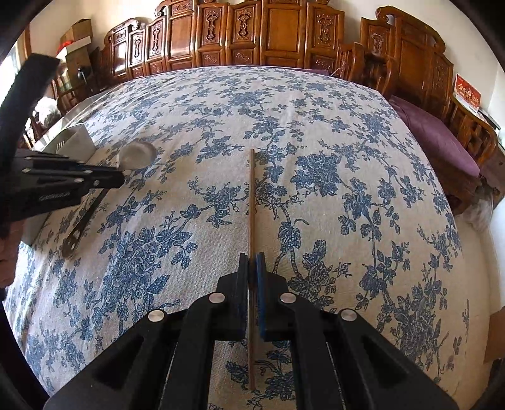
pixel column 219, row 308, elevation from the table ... 44 mm
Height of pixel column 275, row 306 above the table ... 40 mm
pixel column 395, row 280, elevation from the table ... 0 mm
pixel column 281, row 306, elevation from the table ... 41 mm
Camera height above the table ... 127 mm
